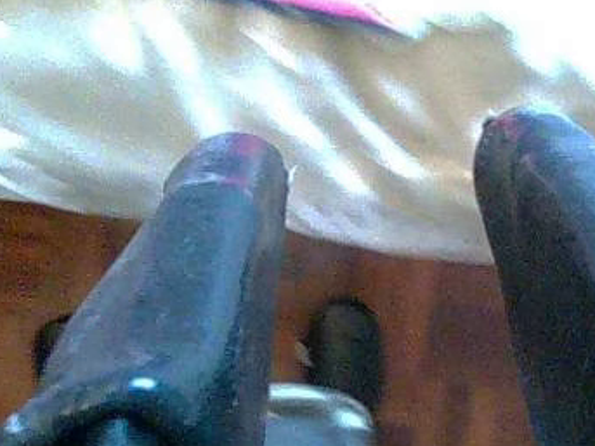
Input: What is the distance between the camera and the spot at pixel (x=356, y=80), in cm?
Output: 24.4
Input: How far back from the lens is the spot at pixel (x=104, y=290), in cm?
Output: 6.6
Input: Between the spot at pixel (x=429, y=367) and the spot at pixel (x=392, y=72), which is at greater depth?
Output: spot at pixel (x=429, y=367)
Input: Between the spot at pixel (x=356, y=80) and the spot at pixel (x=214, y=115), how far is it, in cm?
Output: 5.5
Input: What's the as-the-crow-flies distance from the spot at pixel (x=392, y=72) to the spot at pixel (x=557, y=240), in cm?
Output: 17.8
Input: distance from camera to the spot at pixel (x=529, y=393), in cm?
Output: 7.9
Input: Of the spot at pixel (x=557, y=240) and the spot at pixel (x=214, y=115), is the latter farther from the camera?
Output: yes
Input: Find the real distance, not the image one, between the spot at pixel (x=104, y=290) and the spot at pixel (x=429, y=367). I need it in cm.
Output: 67.9
